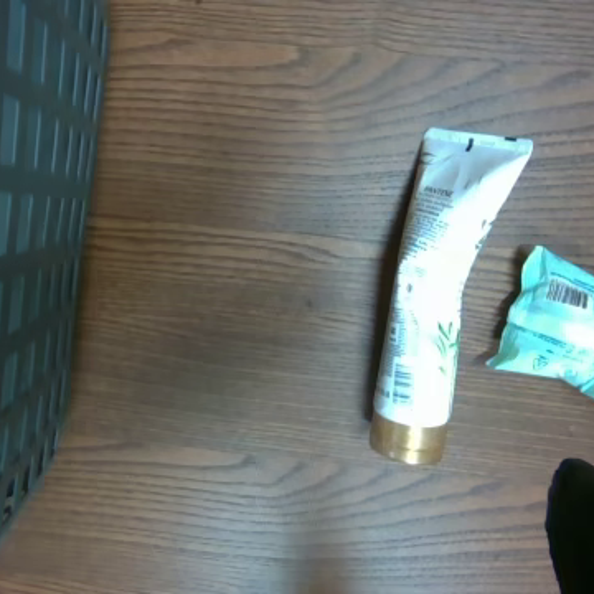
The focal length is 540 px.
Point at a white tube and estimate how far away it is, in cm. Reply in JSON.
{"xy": [471, 167], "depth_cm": 30.9}
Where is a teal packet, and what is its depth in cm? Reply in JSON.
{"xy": [591, 340], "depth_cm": 32.2}
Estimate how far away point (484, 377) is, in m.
0.373
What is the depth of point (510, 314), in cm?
34.7
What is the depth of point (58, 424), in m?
0.364
